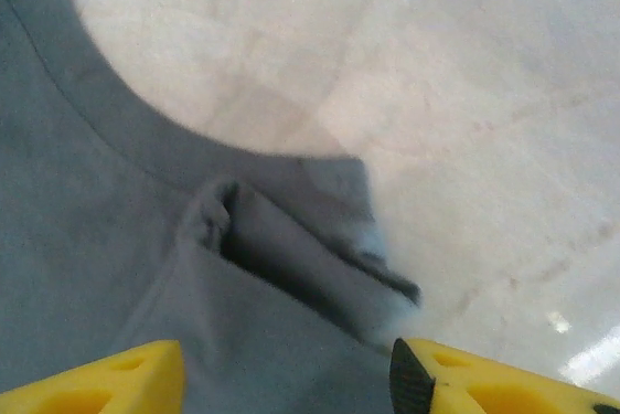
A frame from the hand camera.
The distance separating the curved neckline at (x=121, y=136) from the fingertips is 5.5 inches.
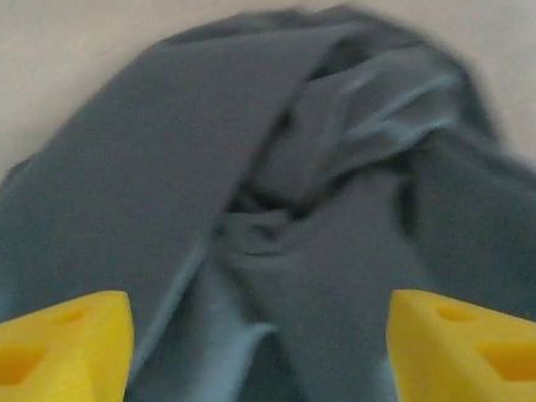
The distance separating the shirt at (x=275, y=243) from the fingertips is 4.0 inches.
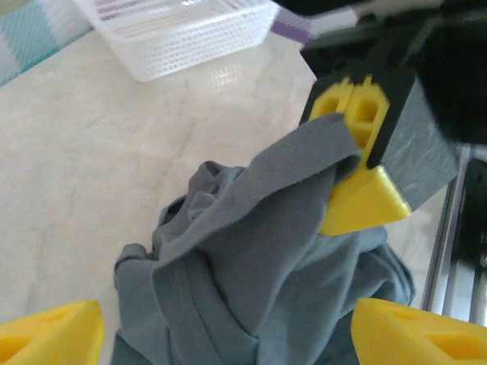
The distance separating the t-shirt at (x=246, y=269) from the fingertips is 2.5 inches.
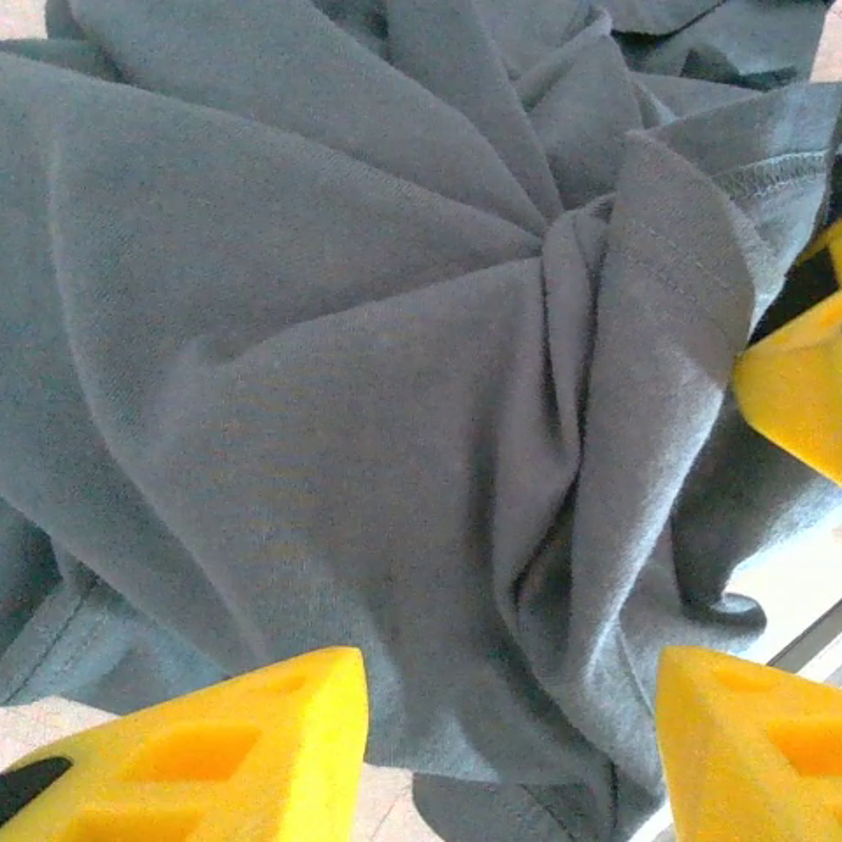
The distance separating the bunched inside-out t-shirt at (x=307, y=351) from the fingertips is 3.0 inches.
